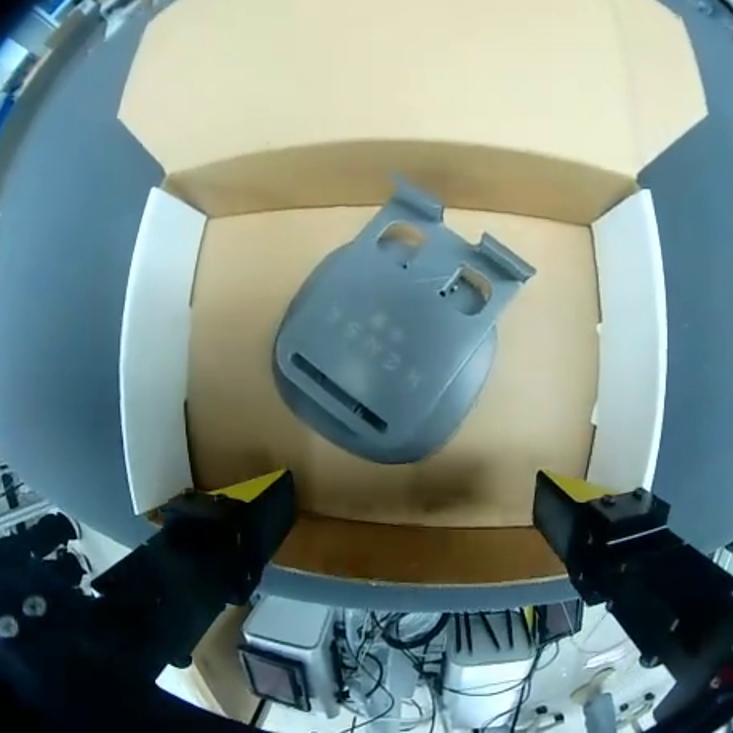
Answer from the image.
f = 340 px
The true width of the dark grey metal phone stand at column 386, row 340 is 8.0 cm.
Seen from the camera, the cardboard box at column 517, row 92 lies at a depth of 8.7 cm.
